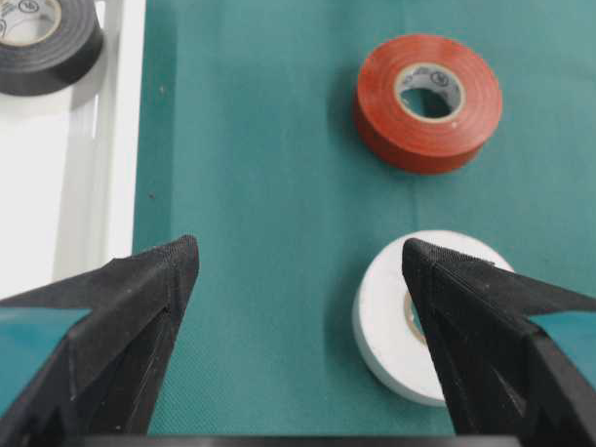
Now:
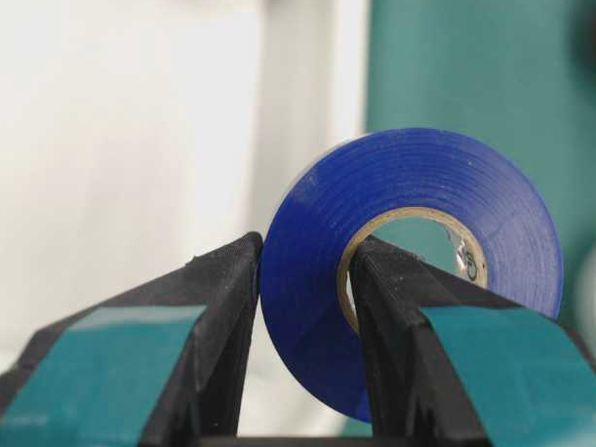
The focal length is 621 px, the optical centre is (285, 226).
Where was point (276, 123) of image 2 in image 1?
[82, 200]
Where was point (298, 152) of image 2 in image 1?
[100, 220]
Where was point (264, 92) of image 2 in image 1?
[71, 175]
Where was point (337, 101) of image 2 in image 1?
[115, 165]
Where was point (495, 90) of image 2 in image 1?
[270, 155]
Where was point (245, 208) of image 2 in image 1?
[56, 274]
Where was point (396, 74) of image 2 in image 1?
[186, 151]
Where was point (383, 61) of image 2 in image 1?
[174, 142]
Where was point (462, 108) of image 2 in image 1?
[244, 172]
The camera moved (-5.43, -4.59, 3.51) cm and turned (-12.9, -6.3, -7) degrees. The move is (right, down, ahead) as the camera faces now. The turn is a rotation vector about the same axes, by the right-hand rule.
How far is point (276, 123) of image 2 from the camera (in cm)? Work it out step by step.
Same point in image 1: (82, 200)
Lens distortion: small
Corrected for the turn = (82, 200) rotated by (12.9, 6.3, 7) degrees = (162, 38)
Disparity in x = 162 - 276 = -114 px
Pixels from centre = 162 - 285 = -123 px
Depth = (focal length * move right - pixels from centre * move ahead) / disparity = (621 * (-5.43) - (-123) * 3.51) / (-114) = (-3372.03 - (-431.73)) / (-114) = -2940.3 / (-114) = 25.8 cm
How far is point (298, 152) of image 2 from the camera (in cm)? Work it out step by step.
Same point in image 1: (100, 220)
Lens distortion: small
Corrected for the turn = (100, 220) rotated by (12.9, 6.3, 7) degrees = (178, 61)
Disparity in x = 178 - 298 = -120 px
Pixels from centre = 178 - 285 = -107 px
Depth = (focal length * move right - pixels from centre * move ahead) / disparity = (621 * (-5.43) - (-107) * 3.51) / (-120) = (-3372.03 - (-375.57)) / (-120) = -2996.46 / (-120) = 25.0 cm
